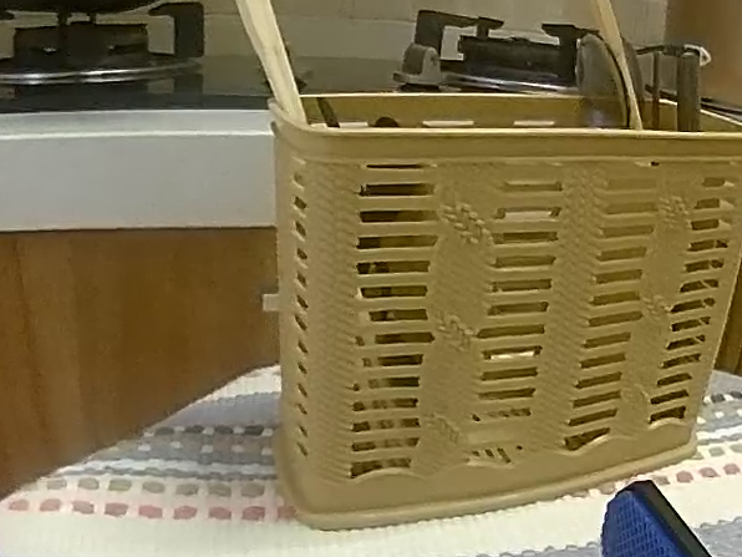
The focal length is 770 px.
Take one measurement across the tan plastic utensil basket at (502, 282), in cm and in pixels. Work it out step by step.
True size ≈ 16.3 cm
Opposite edges: (516, 94), (522, 501)
Apparent size = √((522 − 516)² + (501 − 94)²) = 407 px
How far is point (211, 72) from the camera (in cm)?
61.7
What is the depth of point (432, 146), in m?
0.223
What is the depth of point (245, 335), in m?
0.431
